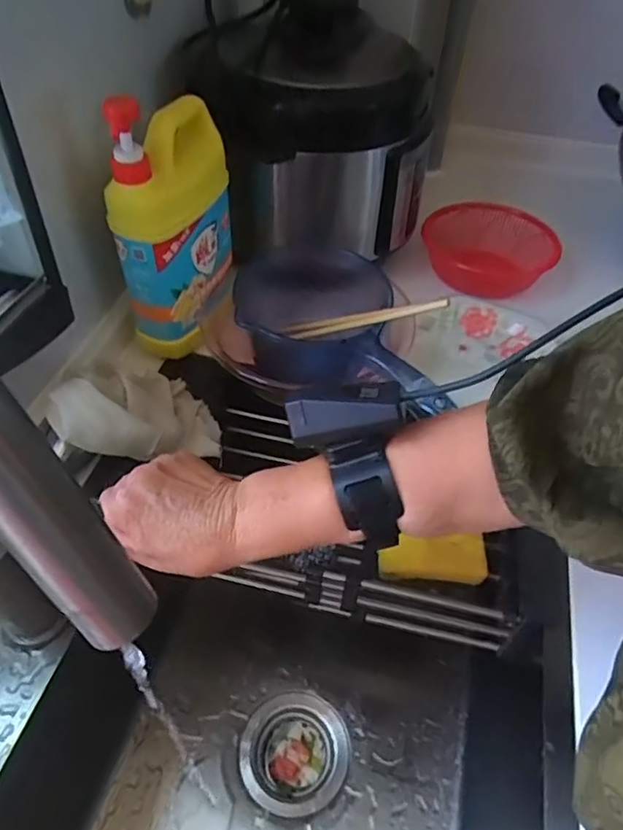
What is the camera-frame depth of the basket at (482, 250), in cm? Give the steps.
Edges: (424, 246), (562, 246)
Physical span across the line of sight ≈ 18.2 cm
Span in the image = 562 - 424 = 138 px
Focal length ≈ 570 px
Depth = focal length · physical span / span in the image = 570 · 18.2 / 138 = 75.2 cm
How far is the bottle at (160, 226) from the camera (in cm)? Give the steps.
Edges: (161, 107), (175, 358)
Physical span across the line of sight ≈ 25.5 cm
Span in the image = √((175 - 161)² + (358 - 107)²) = 251 px
Depth = focal length · physical span / span in the image = 570 · 25.5 / 251 = 57.9 cm
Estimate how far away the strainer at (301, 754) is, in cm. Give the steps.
Edges: (294, 690), (294, 820)
Physical span across the line of sight ≈ 13.1 cm
Span in the image = 820 - 690 = 130 px
Depth = focal length · physical span / span in the image = 570 · 13.1 / 130 = 57.4 cm
